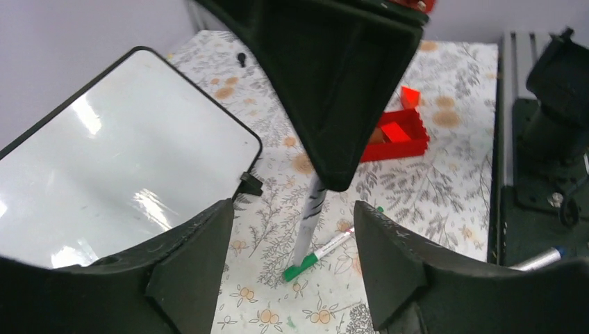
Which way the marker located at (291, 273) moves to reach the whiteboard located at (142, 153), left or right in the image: left.
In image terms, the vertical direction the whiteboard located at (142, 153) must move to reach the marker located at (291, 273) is down.
